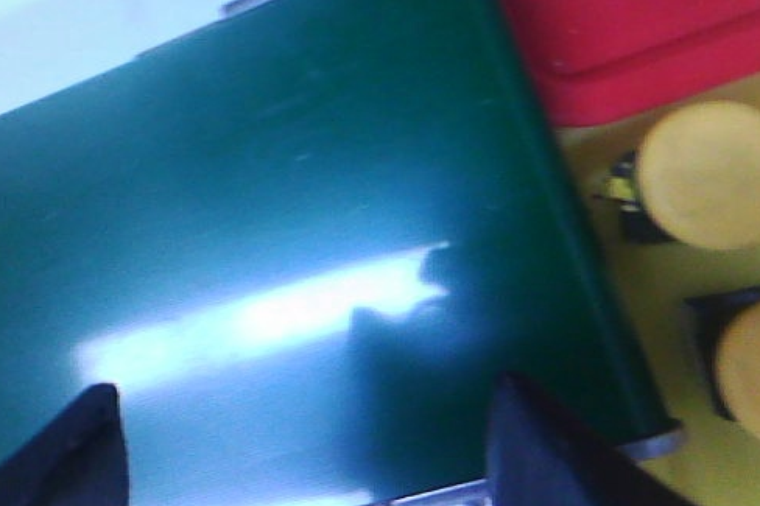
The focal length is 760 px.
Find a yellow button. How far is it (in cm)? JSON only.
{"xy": [717, 167], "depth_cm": 19.4}
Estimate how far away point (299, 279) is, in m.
0.23
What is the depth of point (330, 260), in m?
0.22
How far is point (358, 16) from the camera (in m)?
0.23
